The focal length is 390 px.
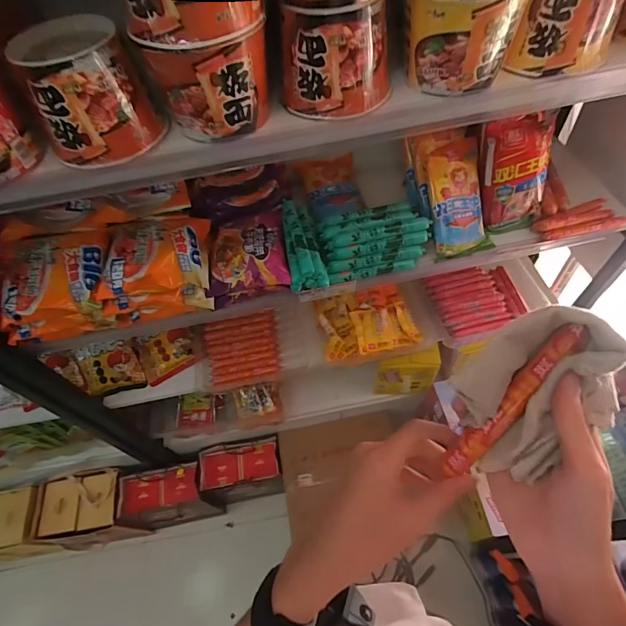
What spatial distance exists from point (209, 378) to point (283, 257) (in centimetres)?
39.6

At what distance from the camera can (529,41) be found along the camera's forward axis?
1.594 feet

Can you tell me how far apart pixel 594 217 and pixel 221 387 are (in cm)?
82.7

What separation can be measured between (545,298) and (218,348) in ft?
2.596

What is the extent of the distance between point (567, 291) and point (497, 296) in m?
0.488

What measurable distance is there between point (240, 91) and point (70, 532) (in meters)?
1.410

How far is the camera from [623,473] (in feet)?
4.287

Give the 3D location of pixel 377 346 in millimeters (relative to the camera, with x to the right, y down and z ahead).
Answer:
(147, 76, 895)

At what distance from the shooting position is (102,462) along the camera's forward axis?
50.53 inches

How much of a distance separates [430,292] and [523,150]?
1.211 feet

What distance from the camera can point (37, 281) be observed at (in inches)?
24.34

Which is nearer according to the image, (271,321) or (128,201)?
(128,201)

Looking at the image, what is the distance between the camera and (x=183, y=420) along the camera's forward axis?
1.204 meters

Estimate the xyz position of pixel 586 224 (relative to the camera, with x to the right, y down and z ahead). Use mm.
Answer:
(493, -159, 713)

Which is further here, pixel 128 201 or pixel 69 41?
pixel 128 201

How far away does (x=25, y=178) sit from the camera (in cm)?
47.0

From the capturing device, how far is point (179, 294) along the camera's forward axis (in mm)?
663

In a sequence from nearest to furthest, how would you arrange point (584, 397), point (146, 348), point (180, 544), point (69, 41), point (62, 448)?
point (584, 397)
point (69, 41)
point (146, 348)
point (62, 448)
point (180, 544)

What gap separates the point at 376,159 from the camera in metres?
0.947

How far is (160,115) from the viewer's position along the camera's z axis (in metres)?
0.492

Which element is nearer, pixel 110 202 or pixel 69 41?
pixel 69 41

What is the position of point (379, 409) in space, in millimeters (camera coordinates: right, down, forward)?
(209, 303, 1234)

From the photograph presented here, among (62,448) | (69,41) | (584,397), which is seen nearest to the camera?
(584,397)
